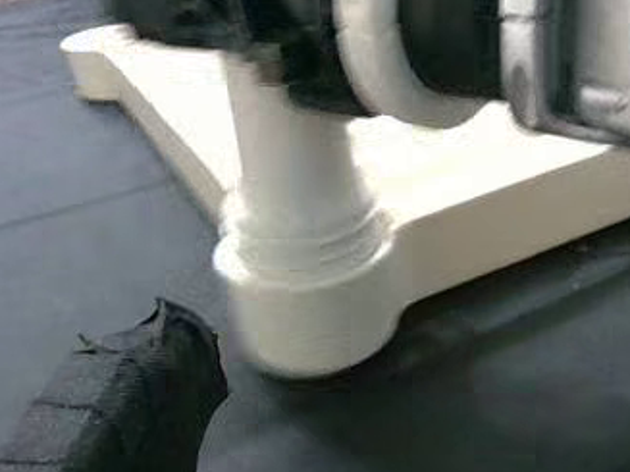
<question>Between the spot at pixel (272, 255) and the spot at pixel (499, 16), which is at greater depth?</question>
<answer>Of the spot at pixel (272, 255) and the spot at pixel (499, 16), the camera is farther from the spot at pixel (272, 255).</answer>
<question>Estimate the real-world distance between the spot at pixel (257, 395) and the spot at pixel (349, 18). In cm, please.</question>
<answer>The spot at pixel (257, 395) and the spot at pixel (349, 18) sit about 13.3 cm from each other.</answer>
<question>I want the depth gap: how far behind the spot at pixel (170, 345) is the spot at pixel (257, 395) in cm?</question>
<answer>The depth of the spot at pixel (257, 395) minus the depth of the spot at pixel (170, 345) comes out to 15.7 cm.</answer>
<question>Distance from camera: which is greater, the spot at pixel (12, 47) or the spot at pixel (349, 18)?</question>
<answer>Of the spot at pixel (12, 47) and the spot at pixel (349, 18), the camera is farther from the spot at pixel (12, 47).</answer>
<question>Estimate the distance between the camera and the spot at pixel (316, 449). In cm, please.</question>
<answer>In camera coordinates, the spot at pixel (316, 449) has a depth of 22.4 cm.</answer>
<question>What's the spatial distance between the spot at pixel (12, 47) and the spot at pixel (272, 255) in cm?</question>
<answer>In the real scene, the spot at pixel (12, 47) and the spot at pixel (272, 255) are separated by 51.8 cm, point to point.</answer>
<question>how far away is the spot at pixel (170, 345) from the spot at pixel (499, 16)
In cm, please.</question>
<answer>The real-world distance between the spot at pixel (499, 16) and the spot at pixel (170, 345) is approximately 9.5 cm.</answer>
